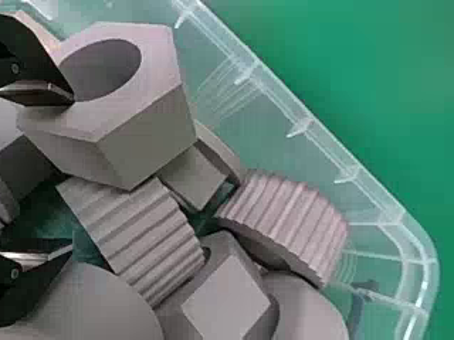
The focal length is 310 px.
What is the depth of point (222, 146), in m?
0.212
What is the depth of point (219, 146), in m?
0.210
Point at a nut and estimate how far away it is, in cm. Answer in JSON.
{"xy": [146, 135], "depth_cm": 15.7}
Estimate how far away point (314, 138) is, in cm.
19.2
